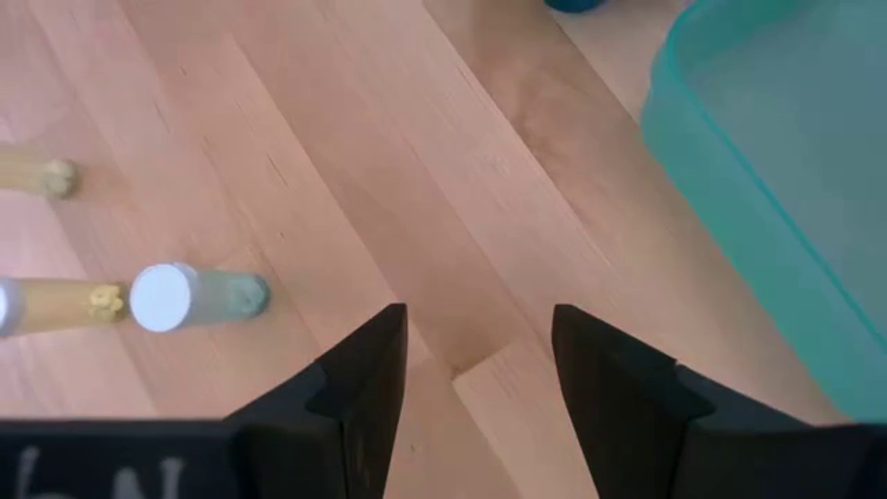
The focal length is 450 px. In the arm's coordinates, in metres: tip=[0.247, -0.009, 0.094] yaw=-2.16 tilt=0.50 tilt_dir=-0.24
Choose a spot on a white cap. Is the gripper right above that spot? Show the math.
White cap: at (164, 286)
Where the gripper would land: (505, 315)
Gap right in the image ≈ -0.122 m
Gap up in the image ≈ 0.012 m
Image right, in the arm's axes = (cos(yaw), sin(yaw)) = (cos(-2.16), sin(-2.16)) = (-0.556, -0.831)
Image up, in the arm's axes = (-sin(yaw), cos(yaw)) = (0.831, -0.556)
Move = gap right × image right + gap up × image up = -0.122 × (-0.556, -0.831) + 0.012 × (0.831, -0.556) = (0.078, 0.095) m
Target = tip + move = (0.247, -0.009) + (0.078, 0.095) = (0.325, 0.086) m
Length of the move = √(0.078² + 0.095²) = 0.123 m
Lined up (within 0.02 m)? 0.123 ≥ 0.02, so no
